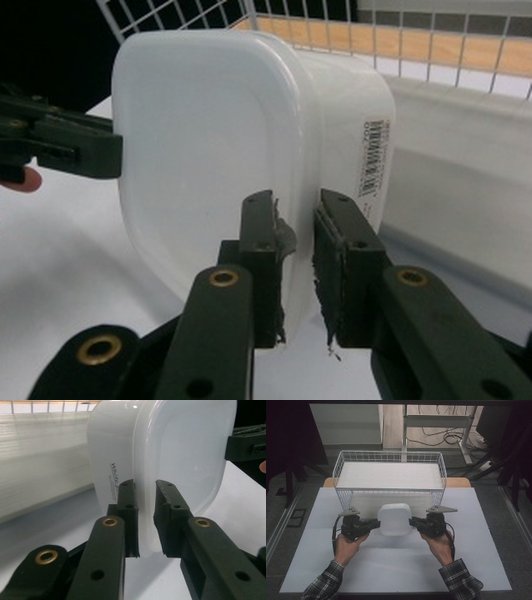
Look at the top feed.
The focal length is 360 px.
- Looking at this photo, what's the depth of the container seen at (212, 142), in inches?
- 5.4in.
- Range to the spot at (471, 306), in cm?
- 19.8cm.
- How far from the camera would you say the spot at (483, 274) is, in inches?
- 7.8in.
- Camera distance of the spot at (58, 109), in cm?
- 19.4cm.
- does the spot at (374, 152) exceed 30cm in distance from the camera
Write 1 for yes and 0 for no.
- 0
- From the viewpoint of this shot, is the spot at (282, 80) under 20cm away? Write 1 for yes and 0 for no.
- 1
